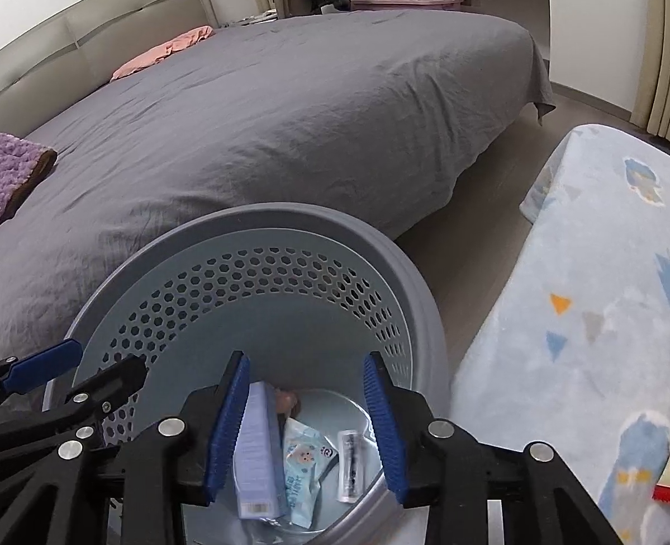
Question: What depth does the camera see point (364, 168) at? Give it in inches. A rough figure will do.
Answer: 18 in

Question: Point (100, 378) nearer to the lens than point (300, 420)? (yes/no)
Answer: Yes

Question: Depth ordering question: point (489, 216) in front of point (404, 426) relative to the camera? (yes/no)
Answer: No

Question: Depth reading at point (81, 31)? Give it in inches. A rough figure will do.
Answer: 48 in

